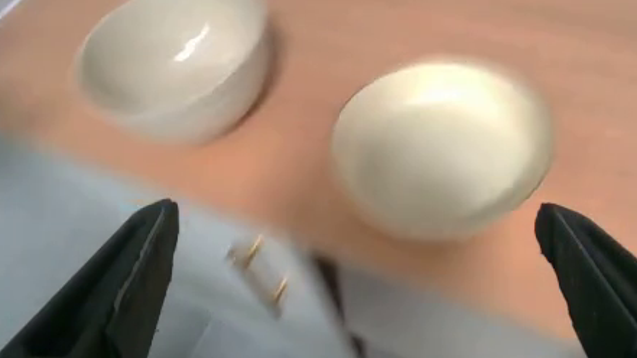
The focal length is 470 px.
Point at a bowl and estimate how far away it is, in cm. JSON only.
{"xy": [172, 64], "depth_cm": 38.7}
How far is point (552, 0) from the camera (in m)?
0.392
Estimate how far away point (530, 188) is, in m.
0.289
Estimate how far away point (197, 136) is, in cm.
33.4
